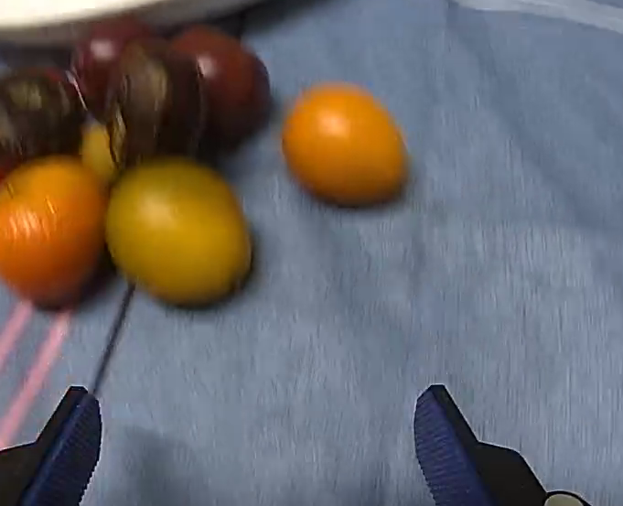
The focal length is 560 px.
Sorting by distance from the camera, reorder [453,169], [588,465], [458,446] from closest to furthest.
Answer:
[458,446] → [588,465] → [453,169]

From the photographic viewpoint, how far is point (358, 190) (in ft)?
0.540

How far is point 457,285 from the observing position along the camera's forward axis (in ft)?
0.513

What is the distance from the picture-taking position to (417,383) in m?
0.141

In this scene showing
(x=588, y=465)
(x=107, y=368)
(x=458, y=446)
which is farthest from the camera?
(x=107, y=368)

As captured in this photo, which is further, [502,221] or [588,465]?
[502,221]

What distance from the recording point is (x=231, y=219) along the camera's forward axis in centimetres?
14.7

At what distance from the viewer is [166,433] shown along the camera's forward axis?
0.137 metres

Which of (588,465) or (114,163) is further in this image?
(114,163)

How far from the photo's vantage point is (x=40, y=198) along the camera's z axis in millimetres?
144

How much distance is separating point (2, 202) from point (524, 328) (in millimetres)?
153

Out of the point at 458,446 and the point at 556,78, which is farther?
the point at 556,78

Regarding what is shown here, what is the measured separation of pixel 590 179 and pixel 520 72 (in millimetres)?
61

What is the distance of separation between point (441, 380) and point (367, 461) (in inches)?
1.14

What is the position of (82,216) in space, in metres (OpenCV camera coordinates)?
(-0.063, -0.010, 0.146)

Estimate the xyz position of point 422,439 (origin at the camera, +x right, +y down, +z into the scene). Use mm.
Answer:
(23, 39, 111)

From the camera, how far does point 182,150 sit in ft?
0.508

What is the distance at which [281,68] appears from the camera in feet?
0.726

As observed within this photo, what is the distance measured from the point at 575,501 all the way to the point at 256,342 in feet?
0.318

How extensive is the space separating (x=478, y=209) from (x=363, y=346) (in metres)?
0.058

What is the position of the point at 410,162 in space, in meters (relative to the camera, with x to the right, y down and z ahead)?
(0.033, -0.030, 0.185)

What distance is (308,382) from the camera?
144mm

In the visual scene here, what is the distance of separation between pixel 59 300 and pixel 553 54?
219 millimetres
